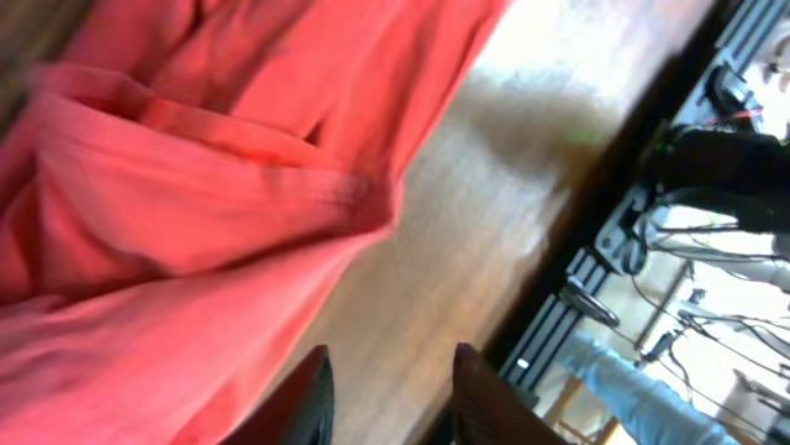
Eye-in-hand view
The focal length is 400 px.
sideways move to the red cloth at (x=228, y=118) (m) = left by 0.082
required vertical gripper shift to the red cloth, wrist frame (m) = up by 0.032
axial distance tip to the red cloth (m) = 0.129
